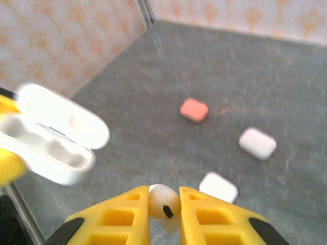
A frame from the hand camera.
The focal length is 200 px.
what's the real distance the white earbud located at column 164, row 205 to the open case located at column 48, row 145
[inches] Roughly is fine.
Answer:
3 in
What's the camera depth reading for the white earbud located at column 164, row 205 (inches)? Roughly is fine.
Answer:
3 in
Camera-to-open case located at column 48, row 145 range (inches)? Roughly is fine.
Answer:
5 in
